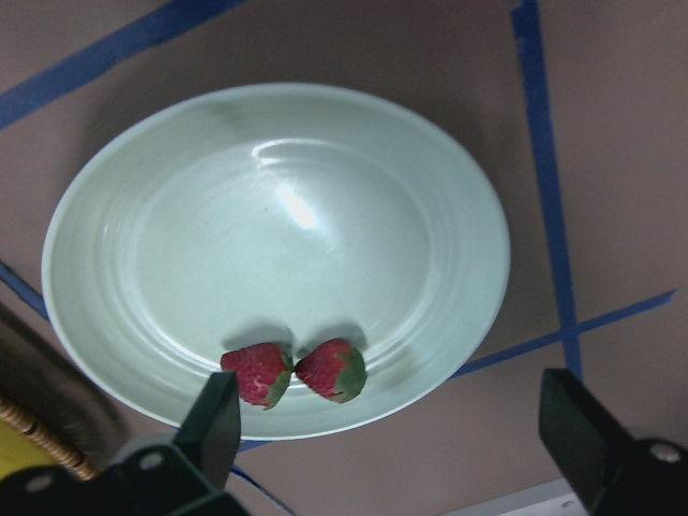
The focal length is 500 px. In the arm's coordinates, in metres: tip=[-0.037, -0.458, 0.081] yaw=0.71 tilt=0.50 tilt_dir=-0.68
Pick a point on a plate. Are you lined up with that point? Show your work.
Plate: at (297, 215)
Spot straight below the gripper: (362, 225)
Offset right in the picture ≈ -0.028 m
Offset up in the picture ≈ 0.008 m
Picture right, in the arm's axes = (cos(yaw), sin(yaw)) = (cos(0.71), sin(0.71)) = (0.758, 0.652)
Picture up, in the arm's axes = (-sin(yaw), cos(yaw)) = (-0.652, 0.758)
Move = offset right × picture right + offset up × picture up = -0.028 × (0.758, 0.652) + 0.008 × (-0.652, 0.758) = (-0.026, -0.012) m
New position = tip + move = (-0.037, -0.458) + (-0.026, -0.012) = (-0.063, -0.470) m
Length of the move = √((-0.026)² + (-0.012)²) = 0.029 m
Lined up (within 0.02 m)? 0.029 ≥ 0.02, so no
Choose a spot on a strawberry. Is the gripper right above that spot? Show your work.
Strawberry: at (263, 366)
Spot straight below the gripper: (362, 225)
Offset right in the picture ≈ -0.051 m
Offset up in the picture ≈ -0.064 m
Picture right, in the arm's axes = (cos(yaw), sin(yaw)) = (cos(0.71), sin(0.71)) = (0.758, 0.652)
Picture up, in the arm's axes = (-sin(yaw), cos(yaw)) = (-0.652, 0.758)
Move = offset right × picture right + offset up × picture up = -0.051 × (0.758, 0.652) + (-0.064) × (-0.652, 0.758) = (0.003, -0.082) m
New position = tip + move = (-0.037, -0.458) + (0.003, -0.082) = (-0.034, -0.540) m
Length of the move = √(0.003² + (-0.082)²) = 0.082 m
Lined up (within 0.02 m)? 0.082 ≥ 0.02, so no
